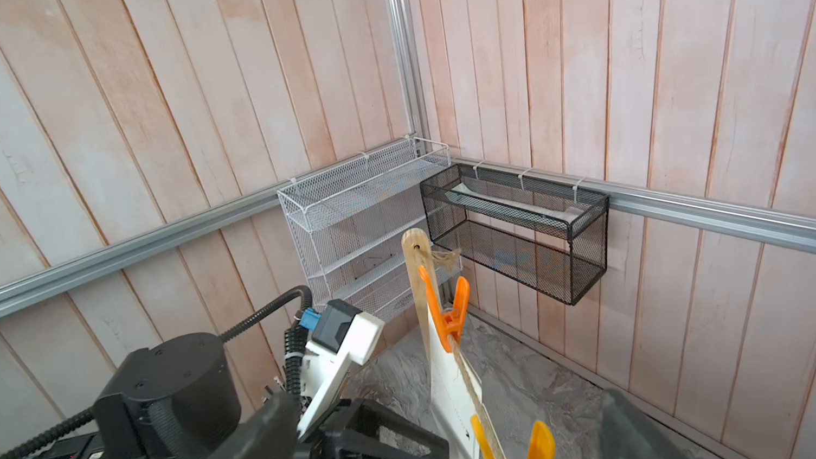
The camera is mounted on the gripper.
Operator: How much approach distance remains between the fingertips and the orange clothespin at pixel (449, 320) in cm?
Robot: 14.7 cm
